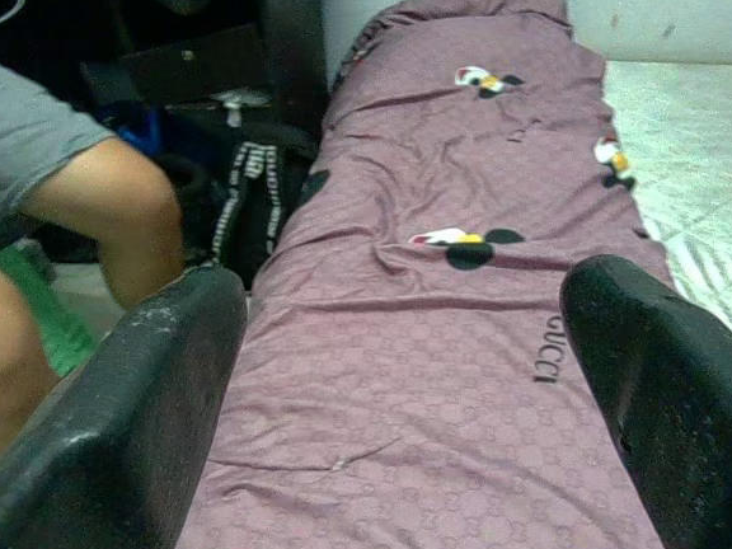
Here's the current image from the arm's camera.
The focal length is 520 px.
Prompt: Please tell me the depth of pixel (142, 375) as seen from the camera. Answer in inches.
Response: That's 2.5 in.

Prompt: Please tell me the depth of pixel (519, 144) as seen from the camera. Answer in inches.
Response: That's 31.2 in.

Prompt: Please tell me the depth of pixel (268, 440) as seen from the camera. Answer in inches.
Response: That's 17.7 in.

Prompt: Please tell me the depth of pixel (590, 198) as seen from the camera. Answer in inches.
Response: That's 27.2 in.

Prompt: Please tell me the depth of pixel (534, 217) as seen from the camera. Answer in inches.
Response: That's 26.1 in.

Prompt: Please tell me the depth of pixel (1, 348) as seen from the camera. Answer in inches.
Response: That's 18.8 in.

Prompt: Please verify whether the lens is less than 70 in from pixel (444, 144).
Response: Yes

